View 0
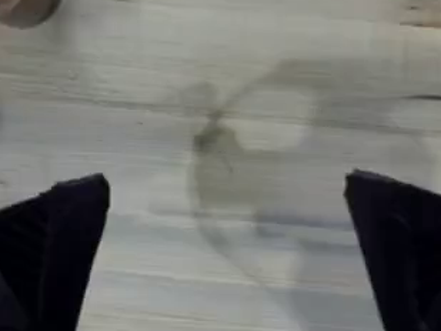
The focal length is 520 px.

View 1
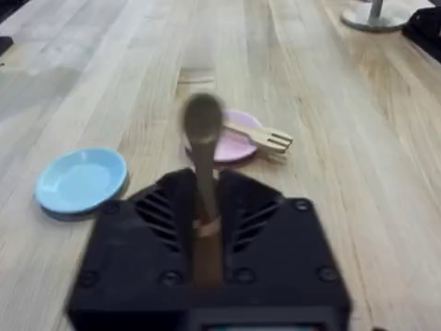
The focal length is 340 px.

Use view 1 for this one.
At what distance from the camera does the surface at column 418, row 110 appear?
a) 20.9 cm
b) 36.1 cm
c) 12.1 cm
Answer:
b
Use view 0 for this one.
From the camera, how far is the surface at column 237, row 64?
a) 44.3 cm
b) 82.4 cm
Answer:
a
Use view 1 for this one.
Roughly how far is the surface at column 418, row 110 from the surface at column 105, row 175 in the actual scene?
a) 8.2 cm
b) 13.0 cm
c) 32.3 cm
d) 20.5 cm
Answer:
c
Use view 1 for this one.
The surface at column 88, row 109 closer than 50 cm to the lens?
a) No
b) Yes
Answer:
b
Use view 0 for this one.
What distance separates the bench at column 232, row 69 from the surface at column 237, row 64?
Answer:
0.6 cm
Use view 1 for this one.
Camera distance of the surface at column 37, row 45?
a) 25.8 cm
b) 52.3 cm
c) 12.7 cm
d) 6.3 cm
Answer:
b
